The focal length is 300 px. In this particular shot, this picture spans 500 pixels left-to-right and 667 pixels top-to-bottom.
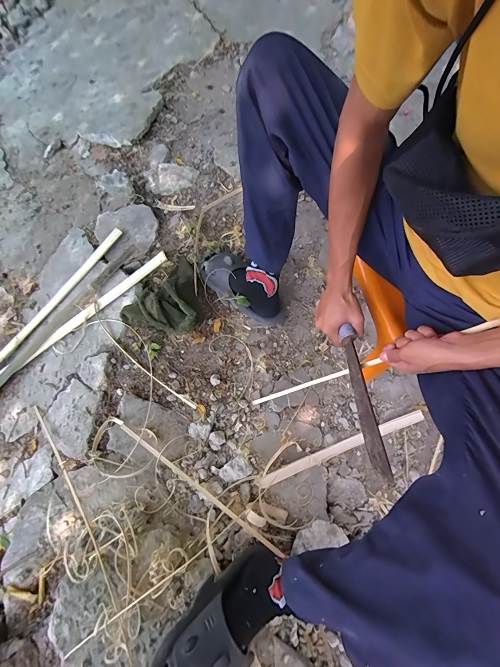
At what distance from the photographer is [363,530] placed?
2.286ft

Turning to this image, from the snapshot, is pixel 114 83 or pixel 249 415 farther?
pixel 114 83

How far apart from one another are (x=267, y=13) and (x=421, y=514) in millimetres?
1895

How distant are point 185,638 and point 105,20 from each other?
2287 mm

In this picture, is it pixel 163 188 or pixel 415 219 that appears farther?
pixel 163 188

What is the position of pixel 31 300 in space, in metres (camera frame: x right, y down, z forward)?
(-0.723, -0.109, 0.985)

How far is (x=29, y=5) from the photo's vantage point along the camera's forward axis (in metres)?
1.565

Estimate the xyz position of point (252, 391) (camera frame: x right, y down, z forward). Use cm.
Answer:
(0.7, 15.0, 76.5)

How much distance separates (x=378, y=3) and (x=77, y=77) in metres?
1.641

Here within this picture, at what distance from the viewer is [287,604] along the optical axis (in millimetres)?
481

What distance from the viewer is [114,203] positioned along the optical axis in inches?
41.40

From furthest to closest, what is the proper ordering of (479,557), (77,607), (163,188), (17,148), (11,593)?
1. (17,148)
2. (163,188)
3. (11,593)
4. (77,607)
5. (479,557)

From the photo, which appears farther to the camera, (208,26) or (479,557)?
(208,26)

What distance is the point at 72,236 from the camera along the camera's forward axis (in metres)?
1.022

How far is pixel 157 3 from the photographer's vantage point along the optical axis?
1442mm

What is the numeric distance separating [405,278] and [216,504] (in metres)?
0.612

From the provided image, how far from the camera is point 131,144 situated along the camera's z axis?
1.116 metres

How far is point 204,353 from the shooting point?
805 millimetres

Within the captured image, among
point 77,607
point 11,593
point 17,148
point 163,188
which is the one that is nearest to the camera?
point 77,607

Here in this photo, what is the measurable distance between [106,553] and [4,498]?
0.381 meters

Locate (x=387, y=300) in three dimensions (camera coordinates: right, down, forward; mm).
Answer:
(286, -68, 617)

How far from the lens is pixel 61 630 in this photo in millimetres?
501

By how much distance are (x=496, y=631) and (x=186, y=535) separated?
0.562 meters
